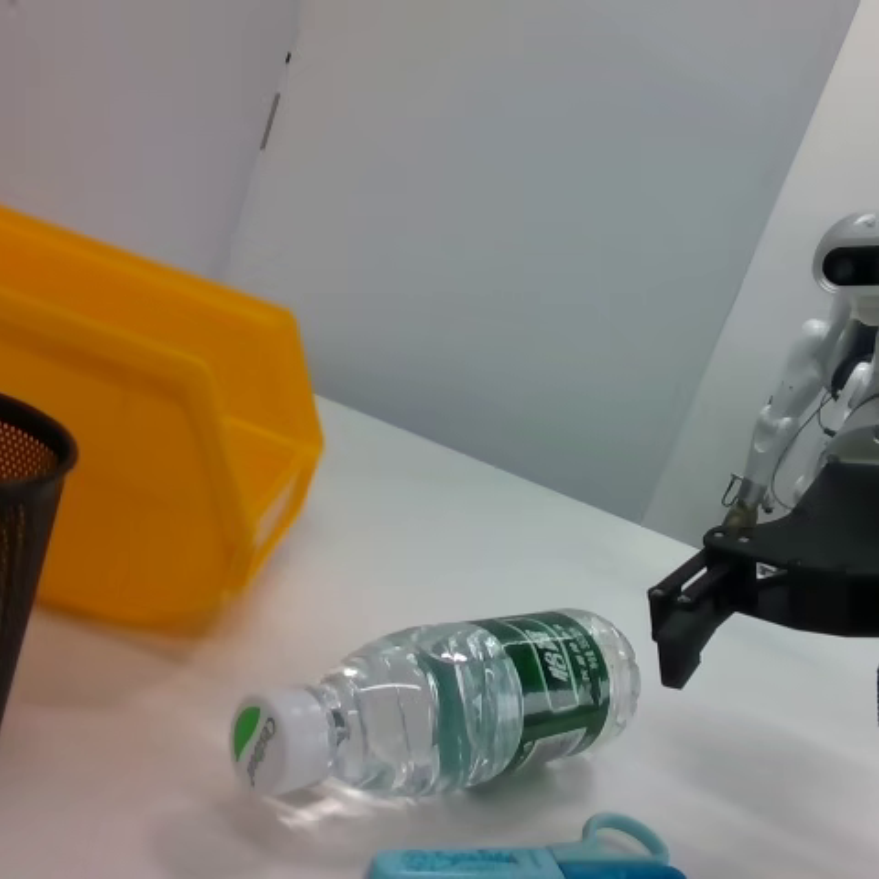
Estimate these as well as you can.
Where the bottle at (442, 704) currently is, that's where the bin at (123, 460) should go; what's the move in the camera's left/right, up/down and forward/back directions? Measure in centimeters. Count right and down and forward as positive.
[+12.1, +8.4, -3.2]
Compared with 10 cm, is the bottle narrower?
Yes
